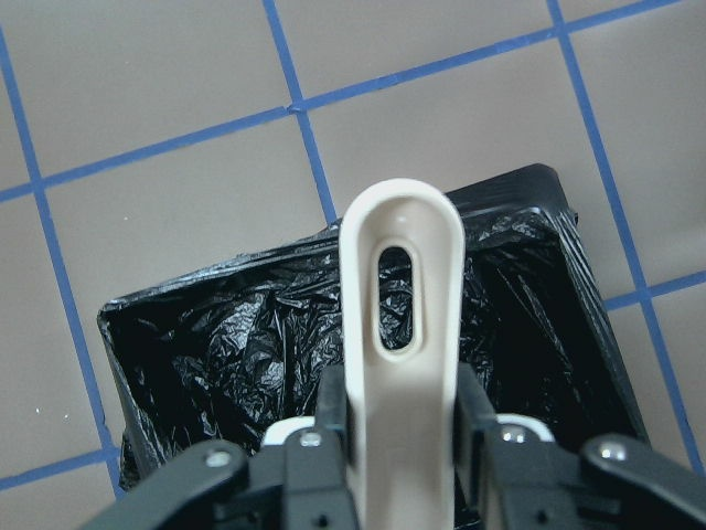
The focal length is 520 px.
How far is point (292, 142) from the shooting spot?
447 mm

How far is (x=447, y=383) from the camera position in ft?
0.472

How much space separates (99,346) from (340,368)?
1.207 ft

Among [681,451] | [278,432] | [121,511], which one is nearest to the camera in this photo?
[121,511]

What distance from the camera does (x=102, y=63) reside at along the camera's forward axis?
1.484 ft

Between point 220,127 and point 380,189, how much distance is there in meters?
0.357

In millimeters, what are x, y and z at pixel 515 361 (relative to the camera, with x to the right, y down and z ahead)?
(125, 79, 417)

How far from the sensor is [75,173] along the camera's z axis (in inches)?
17.70

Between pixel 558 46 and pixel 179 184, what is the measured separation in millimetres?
351

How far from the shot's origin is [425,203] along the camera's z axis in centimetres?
13.3

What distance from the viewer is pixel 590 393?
0.376 m

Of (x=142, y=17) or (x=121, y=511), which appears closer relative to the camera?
(x=121, y=511)

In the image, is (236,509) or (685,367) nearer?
(236,509)

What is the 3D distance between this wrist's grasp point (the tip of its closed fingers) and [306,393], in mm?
279

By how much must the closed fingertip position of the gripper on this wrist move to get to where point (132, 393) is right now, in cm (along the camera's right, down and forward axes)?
(-16.4, 4.8, 18.5)

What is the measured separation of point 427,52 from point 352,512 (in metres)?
0.435

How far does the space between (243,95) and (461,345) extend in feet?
0.929

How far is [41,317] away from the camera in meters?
0.446

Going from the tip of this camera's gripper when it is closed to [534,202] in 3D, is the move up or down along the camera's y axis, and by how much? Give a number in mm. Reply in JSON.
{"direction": "up", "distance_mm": 78}

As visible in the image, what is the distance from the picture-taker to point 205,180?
17.62 inches

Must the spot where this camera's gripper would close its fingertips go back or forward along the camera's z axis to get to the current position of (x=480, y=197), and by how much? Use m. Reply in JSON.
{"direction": "forward", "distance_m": 0.180}

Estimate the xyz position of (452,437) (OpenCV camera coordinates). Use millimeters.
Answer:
(26, 50, 148)

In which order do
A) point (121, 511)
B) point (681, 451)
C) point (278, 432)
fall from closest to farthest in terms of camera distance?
1. point (121, 511)
2. point (278, 432)
3. point (681, 451)

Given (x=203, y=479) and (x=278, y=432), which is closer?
(x=203, y=479)

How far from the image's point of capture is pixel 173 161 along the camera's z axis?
1.471 ft

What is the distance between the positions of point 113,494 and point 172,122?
325 millimetres

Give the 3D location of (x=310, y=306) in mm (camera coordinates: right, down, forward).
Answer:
(-42, 35, 425)
